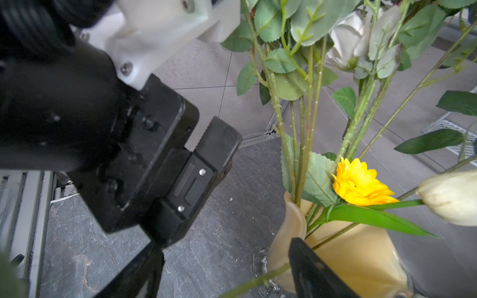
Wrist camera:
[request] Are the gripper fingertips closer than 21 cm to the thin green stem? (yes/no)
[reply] No.
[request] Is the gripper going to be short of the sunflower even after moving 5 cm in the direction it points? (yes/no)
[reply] Yes.
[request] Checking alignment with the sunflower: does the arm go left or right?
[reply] Right.
